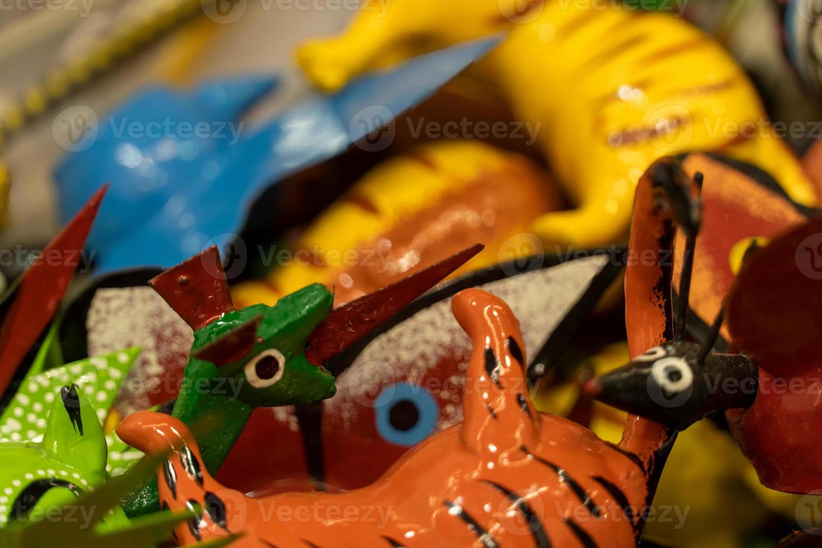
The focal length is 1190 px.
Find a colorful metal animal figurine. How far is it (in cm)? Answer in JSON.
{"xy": [220, 159], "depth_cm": 26.1}
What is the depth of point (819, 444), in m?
0.165
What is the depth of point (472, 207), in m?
0.240
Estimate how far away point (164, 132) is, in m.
0.266
